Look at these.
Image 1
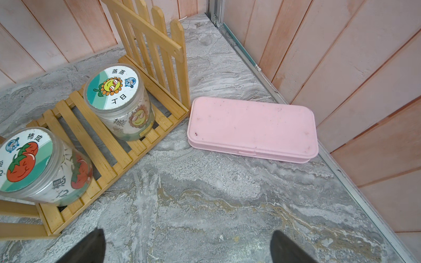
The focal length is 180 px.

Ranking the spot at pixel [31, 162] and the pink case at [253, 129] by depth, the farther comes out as the pink case at [253, 129].
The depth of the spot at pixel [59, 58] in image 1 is 15.9 in.
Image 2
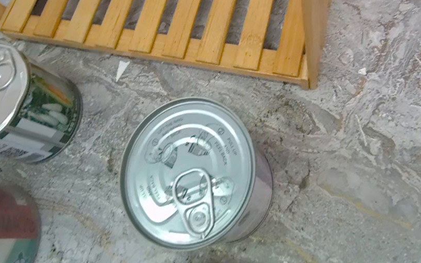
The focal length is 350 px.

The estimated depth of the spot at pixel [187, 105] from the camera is 8.0 in.
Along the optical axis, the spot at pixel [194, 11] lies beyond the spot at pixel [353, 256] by 2.1 in.
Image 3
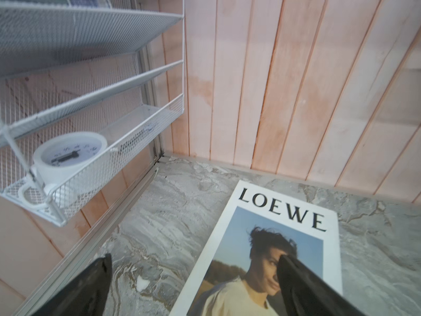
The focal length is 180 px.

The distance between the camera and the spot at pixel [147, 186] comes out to 16.1 in.
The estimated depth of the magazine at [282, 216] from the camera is 12.0 in.
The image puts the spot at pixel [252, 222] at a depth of 11.6 in.
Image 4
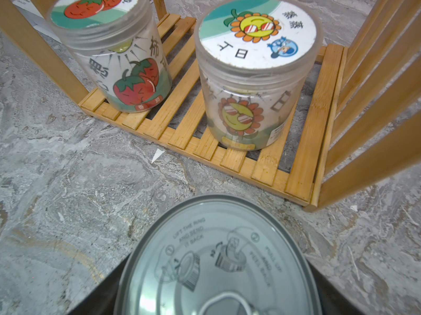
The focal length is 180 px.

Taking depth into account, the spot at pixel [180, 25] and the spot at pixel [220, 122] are 8.7 in apart.
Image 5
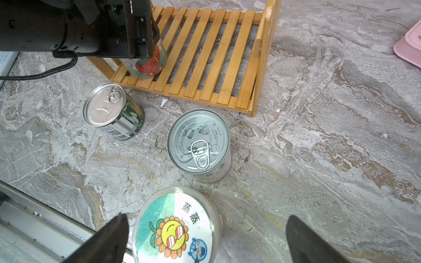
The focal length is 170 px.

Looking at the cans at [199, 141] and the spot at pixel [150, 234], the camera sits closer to the spot at pixel [150, 234].
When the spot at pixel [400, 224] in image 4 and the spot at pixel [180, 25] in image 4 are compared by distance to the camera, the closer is the spot at pixel [400, 224] in image 4.
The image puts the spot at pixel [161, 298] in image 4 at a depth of 2.9 in.
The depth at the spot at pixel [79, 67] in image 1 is 15.8 in.
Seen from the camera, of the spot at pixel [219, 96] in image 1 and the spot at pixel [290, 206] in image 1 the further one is the spot at pixel [219, 96] in image 1.
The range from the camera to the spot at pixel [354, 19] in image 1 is 10.5 in.
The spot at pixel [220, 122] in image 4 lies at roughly 6.0 in from the camera.
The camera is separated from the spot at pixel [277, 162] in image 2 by 10.3 in.
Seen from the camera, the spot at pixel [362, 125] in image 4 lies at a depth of 4.7 in.
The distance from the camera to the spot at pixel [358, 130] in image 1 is 12.2 in.
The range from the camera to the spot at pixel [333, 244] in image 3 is 10.6 in.
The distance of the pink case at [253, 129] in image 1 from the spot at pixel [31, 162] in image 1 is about 12.1 in.
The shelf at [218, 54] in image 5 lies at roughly 12.3 in from the camera.
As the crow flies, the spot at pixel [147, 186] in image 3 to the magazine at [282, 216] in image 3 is 11.5 in.
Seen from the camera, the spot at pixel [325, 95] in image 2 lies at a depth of 10.2 in.
